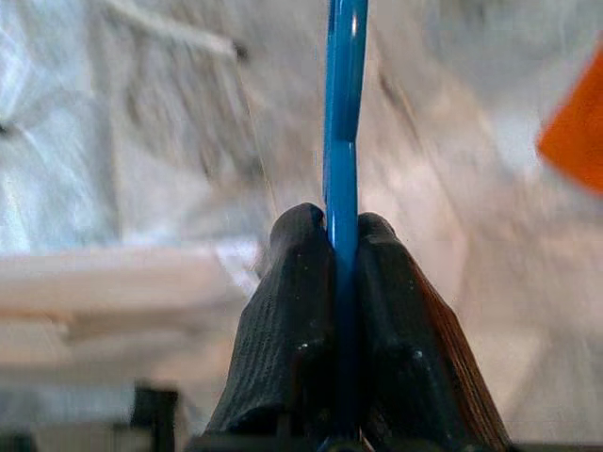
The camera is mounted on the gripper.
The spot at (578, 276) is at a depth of 65.9 centimetres.
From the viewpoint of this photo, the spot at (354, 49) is 8.4 centimetres away.
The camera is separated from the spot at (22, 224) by 83.6 centimetres.
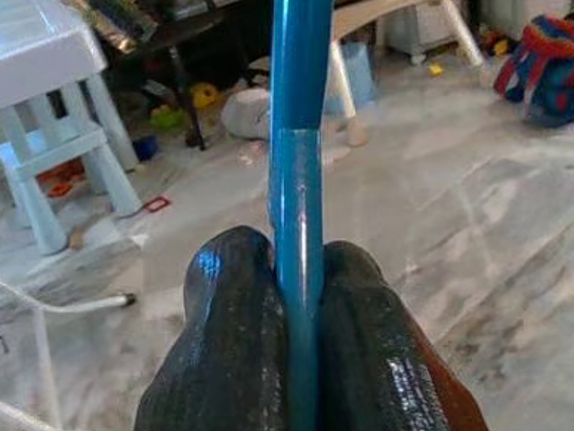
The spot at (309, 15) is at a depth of 8.9 centimetres.
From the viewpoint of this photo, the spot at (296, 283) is 8.0 centimetres away.
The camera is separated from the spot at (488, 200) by 151.7 centimetres.
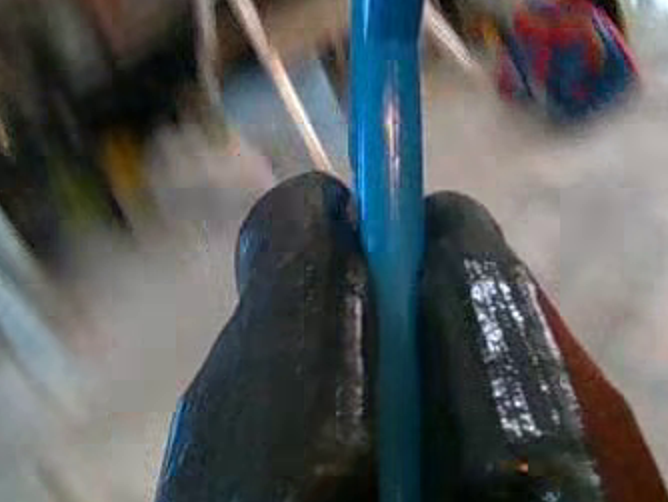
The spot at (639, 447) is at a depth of 6.6 centimetres.
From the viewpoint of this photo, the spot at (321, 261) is 7.6 centimetres away.
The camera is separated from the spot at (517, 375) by 6.5 centimetres.
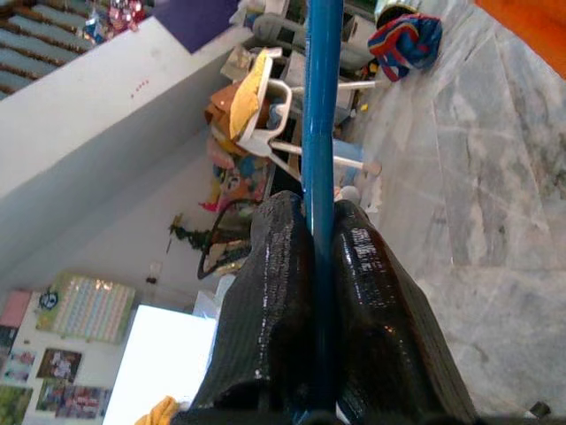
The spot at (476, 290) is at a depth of 101.5 centimetres.
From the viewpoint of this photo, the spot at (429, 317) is 6.8 centimetres away.
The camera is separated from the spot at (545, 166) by 90.8 centimetres.
